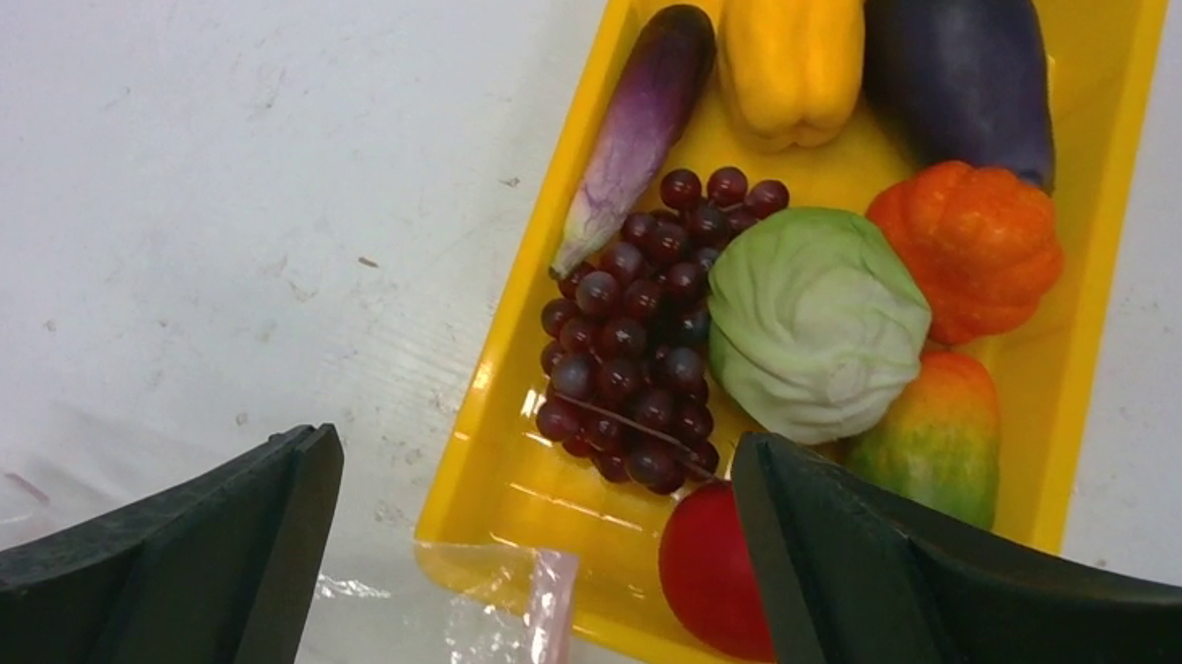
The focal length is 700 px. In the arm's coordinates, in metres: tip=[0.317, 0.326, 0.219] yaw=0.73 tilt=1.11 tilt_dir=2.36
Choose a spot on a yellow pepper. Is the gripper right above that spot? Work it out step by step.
Yellow pepper: pixel (792, 24)
Going straight down, the gripper lands at: (589, 485)
Error right in the picture ~ 0.100 m
Error up in the picture ~ 0.207 m
Picture right, in the arm's axes = (cos(yaw), sin(yaw)) = (cos(0.73), sin(0.73)) = (0.745, 0.667)
Picture up, in the arm's axes = (-sin(yaw), cos(yaw)) = (-0.667, 0.745)
Move = error right * picture right + error up * picture up = 0.100 * (0.745, 0.667) + 0.207 * (-0.667, 0.745) = (-0.064, 0.221) m
New position = tip + move = (0.317, 0.326) + (-0.064, 0.221) = (0.253, 0.547) m
Length of the move = sqrt((-0.064)**2 + 0.221**2) = 0.230 m
Lined up (within 0.02 m)? 0.230 >= 0.02, so no
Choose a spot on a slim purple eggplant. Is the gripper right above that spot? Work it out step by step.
Slim purple eggplant: pixel (669, 66)
Going straight down, the gripper lands at: (589, 485)
Error right in the picture ~ 0.044 m
Error up in the picture ~ 0.201 m
Picture right, in the arm's axes = (cos(yaw), sin(yaw)) = (cos(0.73), sin(0.73)) = (0.745, 0.667)
Picture up, in the arm's axes = (-sin(yaw), cos(yaw)) = (-0.667, 0.745)
Move = error right * picture right + error up * picture up = 0.044 * (0.745, 0.667) + 0.201 * (-0.667, 0.745) = (-0.101, 0.179) m
New position = tip + move = (0.317, 0.326) + (-0.101, 0.179) = (0.216, 0.505) m
Length of the move = sqrt((-0.101)**2 + 0.179**2) = 0.206 m
Lined up (within 0.02 m)? 0.206 >= 0.02, so no
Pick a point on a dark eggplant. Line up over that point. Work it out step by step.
Dark eggplant: pixel (952, 81)
Going straight down, the gripper lands at: (589, 485)
Error right in the picture ~ 0.172 m
Error up in the picture ~ 0.179 m
Picture right, in the arm's axes = (cos(yaw), sin(yaw)) = (cos(0.73), sin(0.73)) = (0.745, 0.667)
Picture up, in the arm's axes = (-sin(yaw), cos(yaw)) = (-0.667, 0.745)
Move = error right * picture right + error up * picture up = 0.172 * (0.745, 0.667) + 0.179 * (-0.667, 0.745) = (0.009, 0.248) m
New position = tip + move = (0.317, 0.326) + (0.009, 0.248) = (0.326, 0.574) m
Length of the move = sqrt(0.009**2 + 0.248**2) = 0.248 m
Lined up already (within 0.02 m)? 0.248 >= 0.02, so no
